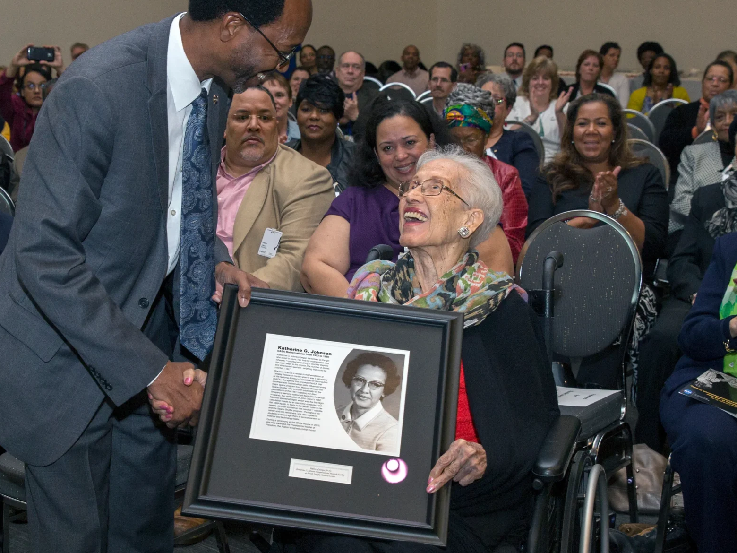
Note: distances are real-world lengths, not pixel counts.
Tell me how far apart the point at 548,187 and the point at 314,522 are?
2.79m

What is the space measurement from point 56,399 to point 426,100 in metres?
6.39

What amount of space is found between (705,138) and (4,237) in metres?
4.12

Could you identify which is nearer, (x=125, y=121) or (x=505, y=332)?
(x=125, y=121)

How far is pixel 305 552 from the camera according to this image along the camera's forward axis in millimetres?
1986

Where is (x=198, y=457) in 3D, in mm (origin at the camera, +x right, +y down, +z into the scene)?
(-320, 340, 1722)

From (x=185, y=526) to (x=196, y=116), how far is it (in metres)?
1.80

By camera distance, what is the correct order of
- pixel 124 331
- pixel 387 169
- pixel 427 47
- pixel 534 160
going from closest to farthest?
1. pixel 124 331
2. pixel 387 169
3. pixel 534 160
4. pixel 427 47

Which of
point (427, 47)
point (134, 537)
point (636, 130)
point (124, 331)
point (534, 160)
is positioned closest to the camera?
point (124, 331)

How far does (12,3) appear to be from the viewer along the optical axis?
10680mm

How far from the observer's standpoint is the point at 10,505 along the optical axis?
8.40 ft

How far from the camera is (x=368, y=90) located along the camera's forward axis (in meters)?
8.63

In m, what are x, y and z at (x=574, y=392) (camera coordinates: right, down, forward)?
(0.64, 0.36, 2.82)

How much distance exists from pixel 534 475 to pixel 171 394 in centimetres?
83

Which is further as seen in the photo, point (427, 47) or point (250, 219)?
point (427, 47)

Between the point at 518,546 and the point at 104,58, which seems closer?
the point at 104,58

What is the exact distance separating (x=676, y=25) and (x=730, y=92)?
23.9 feet

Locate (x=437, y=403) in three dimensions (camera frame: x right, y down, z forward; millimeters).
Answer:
(136, 249, 1794)

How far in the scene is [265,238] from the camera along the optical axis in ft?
11.0

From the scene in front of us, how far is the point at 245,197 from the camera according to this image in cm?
340

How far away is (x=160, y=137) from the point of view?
1683mm

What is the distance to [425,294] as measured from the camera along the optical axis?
86.6 inches

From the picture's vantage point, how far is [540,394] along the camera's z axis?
2.13m
